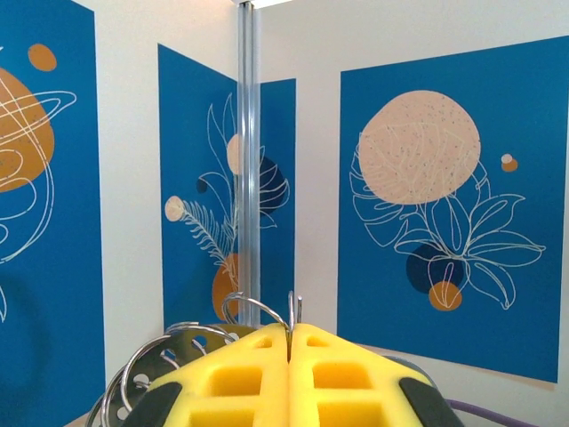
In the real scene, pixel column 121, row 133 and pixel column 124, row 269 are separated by 8.9 inches, point to point.
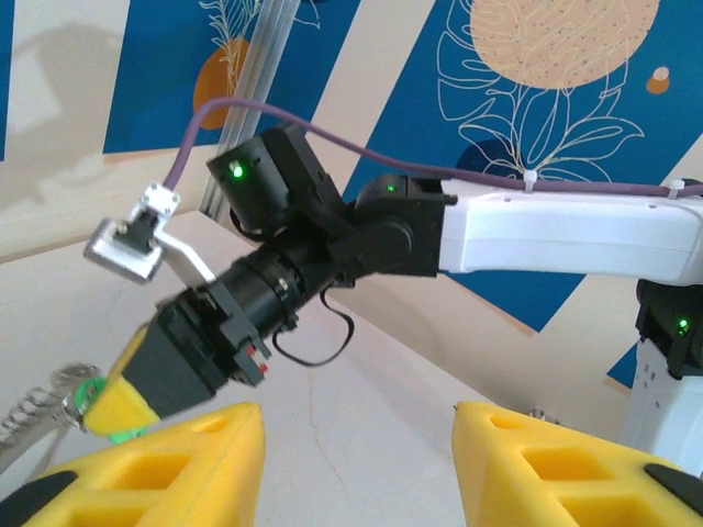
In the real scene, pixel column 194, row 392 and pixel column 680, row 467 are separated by 15.1 inches, point to point.
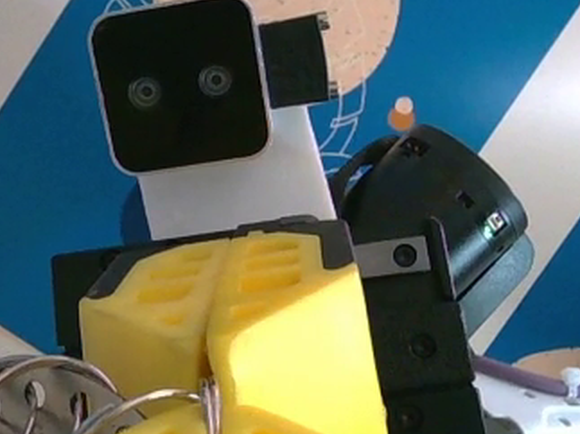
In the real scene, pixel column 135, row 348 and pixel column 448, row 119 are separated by 25.2 inches, point to point.
